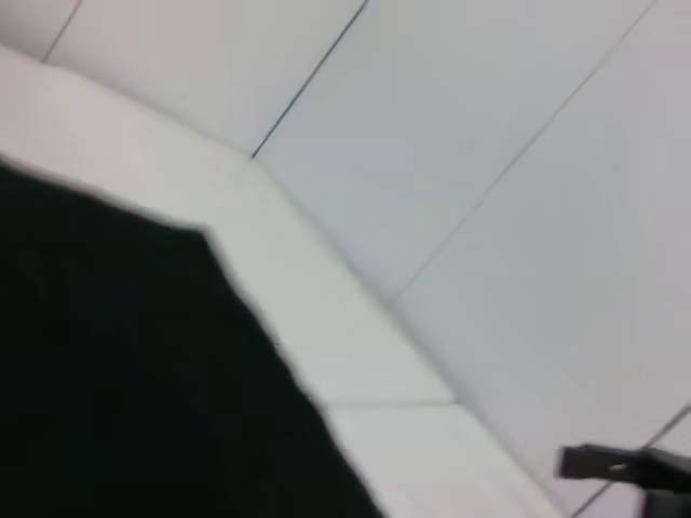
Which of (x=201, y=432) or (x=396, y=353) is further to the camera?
(x=396, y=353)

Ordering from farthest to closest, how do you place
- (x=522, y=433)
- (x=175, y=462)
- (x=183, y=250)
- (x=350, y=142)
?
1. (x=350, y=142)
2. (x=522, y=433)
3. (x=183, y=250)
4. (x=175, y=462)

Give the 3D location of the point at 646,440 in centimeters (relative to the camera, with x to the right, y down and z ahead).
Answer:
(35.4, 20.6, 76.4)

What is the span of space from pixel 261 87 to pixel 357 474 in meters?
0.694

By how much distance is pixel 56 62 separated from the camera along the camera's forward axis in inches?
33.59

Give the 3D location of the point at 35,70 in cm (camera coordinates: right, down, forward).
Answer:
(-35.4, -22.4, 77.5)

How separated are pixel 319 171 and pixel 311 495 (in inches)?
25.79

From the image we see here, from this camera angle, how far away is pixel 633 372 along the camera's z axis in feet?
2.559

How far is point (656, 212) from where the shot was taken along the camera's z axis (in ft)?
2.583

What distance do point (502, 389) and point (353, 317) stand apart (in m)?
0.216

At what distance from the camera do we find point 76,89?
0.822 metres

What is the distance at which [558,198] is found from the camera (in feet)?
2.781

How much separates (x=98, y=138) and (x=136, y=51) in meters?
0.221

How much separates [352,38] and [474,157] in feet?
0.975

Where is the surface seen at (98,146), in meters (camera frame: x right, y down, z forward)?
(-0.261, -0.127, 0.724)

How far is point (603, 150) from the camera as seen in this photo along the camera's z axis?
827 mm

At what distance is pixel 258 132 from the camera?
3.620ft

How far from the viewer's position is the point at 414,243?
946 millimetres

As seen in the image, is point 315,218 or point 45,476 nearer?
point 45,476

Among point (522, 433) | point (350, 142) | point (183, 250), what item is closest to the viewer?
point (183, 250)

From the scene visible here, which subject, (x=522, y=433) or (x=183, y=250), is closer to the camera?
(x=183, y=250)

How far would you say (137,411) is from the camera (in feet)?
1.393

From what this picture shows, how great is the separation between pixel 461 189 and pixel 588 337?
26.0 centimetres
